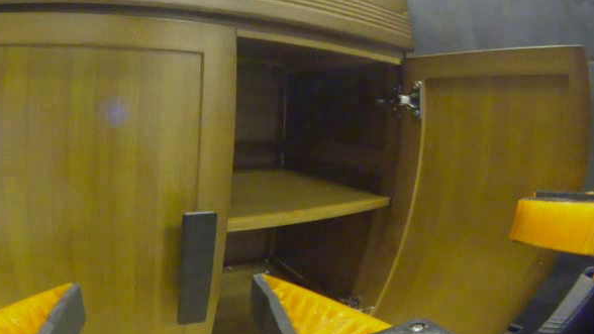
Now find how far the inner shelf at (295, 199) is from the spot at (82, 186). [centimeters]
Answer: 27 cm
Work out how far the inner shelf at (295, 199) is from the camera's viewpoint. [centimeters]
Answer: 43 cm
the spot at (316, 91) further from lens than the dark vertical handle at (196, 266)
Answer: yes
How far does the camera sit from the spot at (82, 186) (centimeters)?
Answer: 22 cm
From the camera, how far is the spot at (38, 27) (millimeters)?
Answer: 167 mm
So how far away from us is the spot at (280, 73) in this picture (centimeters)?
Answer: 69 cm
